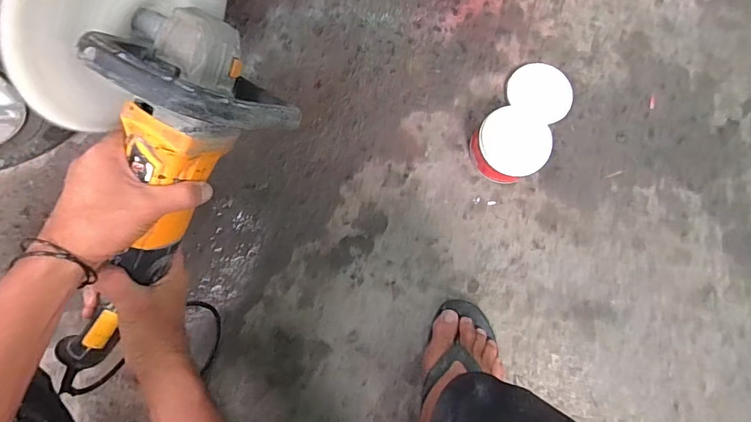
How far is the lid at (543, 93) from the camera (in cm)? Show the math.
Edges: (510, 75), (571, 107)
Real size ~ 11.9 cm
Size in the image = sqrt((571 - 510)**2 + (107 - 75)**2) = 69 px
Focal length ~ 440 px
Depth = focal length * real size / size in the image = 440 * 11.9 / 69 = 75.9 cm
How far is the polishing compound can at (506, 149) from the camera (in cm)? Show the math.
Edges: (469, 144), (553, 144)
Real size ~ 13.3 cm
Size in the image = 553 - 469 = 84 px
Depth = focal length * real size / size in the image = 440 * 13.3 / 84 = 69.7 cm
